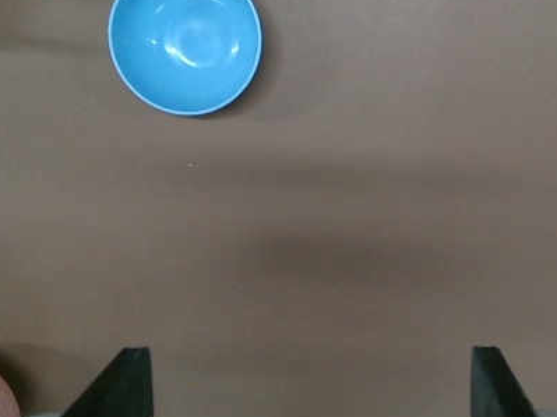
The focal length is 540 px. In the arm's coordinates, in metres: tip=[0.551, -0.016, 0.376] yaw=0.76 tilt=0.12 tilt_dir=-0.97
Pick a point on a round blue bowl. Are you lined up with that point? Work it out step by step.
Round blue bowl: at (186, 38)
Spot straight below the gripper: (345, 137)
Gap right in the picture ≈ -0.148 m
Gap up in the picture ≈ 0.100 m
Picture right, in the arm's axes = (cos(yaw), sin(yaw)) = (cos(0.76), sin(0.76)) = (0.725, 0.689)
Picture up, in the arm's axes = (-sin(yaw), cos(yaw)) = (-0.689, 0.725)
Move = gap right · picture right + gap up · picture up = -0.148 · (0.725, 0.689) + 0.100 · (-0.689, 0.725) = (-0.176, -0.029) m
New position = tip + move = (0.551, -0.016) + (-0.176, -0.029) = (0.375, -0.045) m
Length of the move = √((-0.176)² + (-0.029)²) = 0.178 m
Lined up (within 0.02 m)? 0.178 ≥ 0.02, so no
